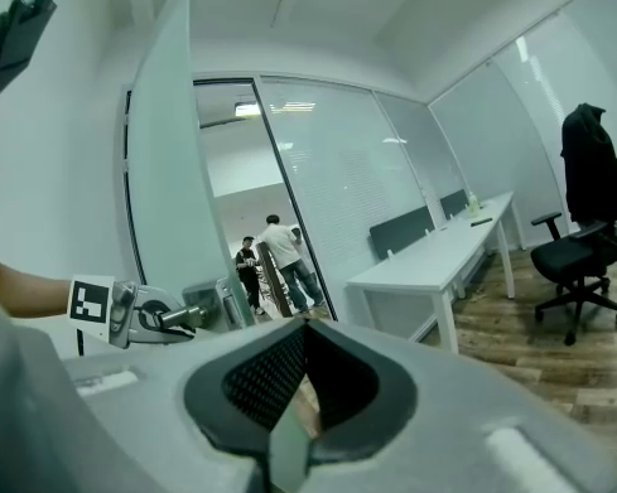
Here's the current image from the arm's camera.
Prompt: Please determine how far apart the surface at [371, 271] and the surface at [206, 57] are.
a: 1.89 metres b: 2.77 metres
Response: a

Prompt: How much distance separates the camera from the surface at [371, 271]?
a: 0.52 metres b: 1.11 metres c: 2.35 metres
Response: b

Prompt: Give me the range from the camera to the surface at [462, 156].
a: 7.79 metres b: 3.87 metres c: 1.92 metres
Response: c

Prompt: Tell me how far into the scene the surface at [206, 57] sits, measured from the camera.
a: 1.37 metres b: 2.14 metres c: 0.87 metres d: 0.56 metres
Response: c

